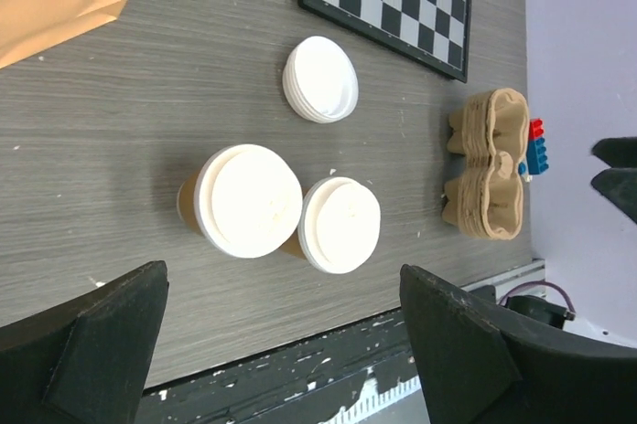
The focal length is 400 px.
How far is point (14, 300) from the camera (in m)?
0.299
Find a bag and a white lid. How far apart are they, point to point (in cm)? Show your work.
Bag: pixel (7, 29), depth ≈ 23.3 cm
White lid: pixel (247, 187), depth ≈ 30.0 cm
Offset in the image plane ≈ 16.2 cm
Depth offset = 30.0 − 23.3 = 6.7 cm
Total distance = √(offset in the image plane² + depth offset²) = √(16.2² + 6.7²) = 17.5 cm
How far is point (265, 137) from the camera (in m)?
0.424
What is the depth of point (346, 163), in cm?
49.1
